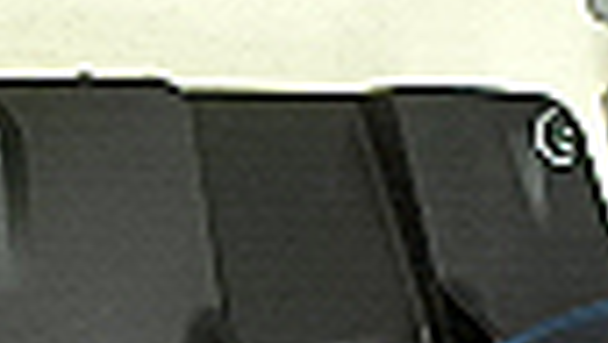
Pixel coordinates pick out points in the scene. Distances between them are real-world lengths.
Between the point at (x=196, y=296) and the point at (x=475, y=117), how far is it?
approximately 325mm

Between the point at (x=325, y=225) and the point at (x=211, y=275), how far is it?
approximately 130mm

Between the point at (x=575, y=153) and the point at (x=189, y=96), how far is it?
approximately 387mm

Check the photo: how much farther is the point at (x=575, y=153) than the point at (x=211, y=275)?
approximately 207mm

